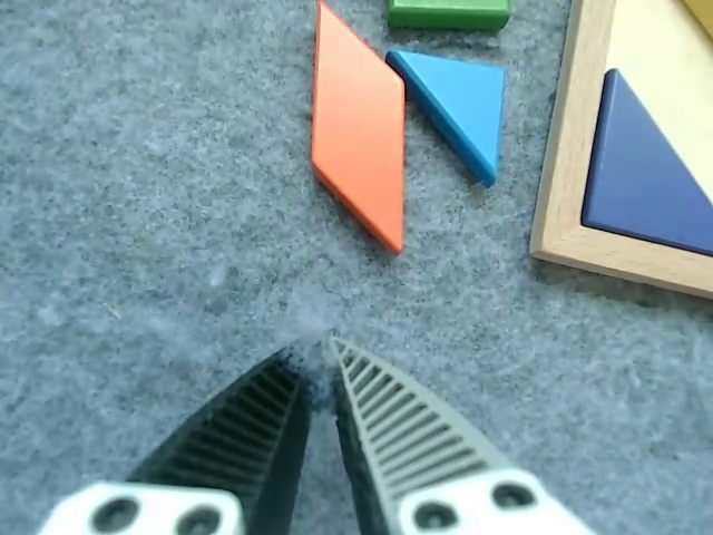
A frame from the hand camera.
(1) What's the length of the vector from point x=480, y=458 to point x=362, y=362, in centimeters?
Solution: 4.1 centimetres.
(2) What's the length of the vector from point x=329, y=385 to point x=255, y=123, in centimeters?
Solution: 7.7 centimetres.
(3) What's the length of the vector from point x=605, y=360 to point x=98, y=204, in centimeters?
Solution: 14.6 centimetres.
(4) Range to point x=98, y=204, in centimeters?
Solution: 13.9 centimetres.
